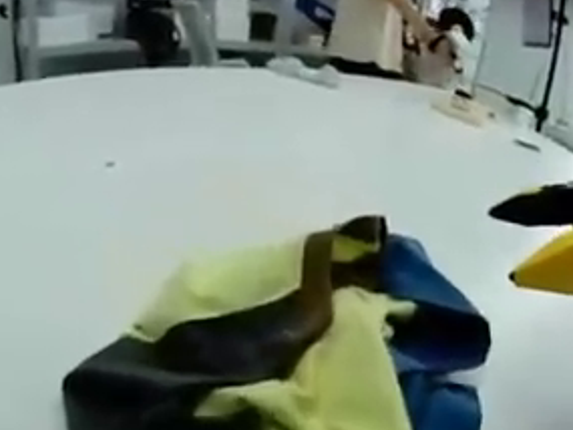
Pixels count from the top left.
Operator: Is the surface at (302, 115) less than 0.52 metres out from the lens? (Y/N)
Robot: N.
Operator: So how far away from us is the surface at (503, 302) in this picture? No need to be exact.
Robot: Roughly 0.37 metres.
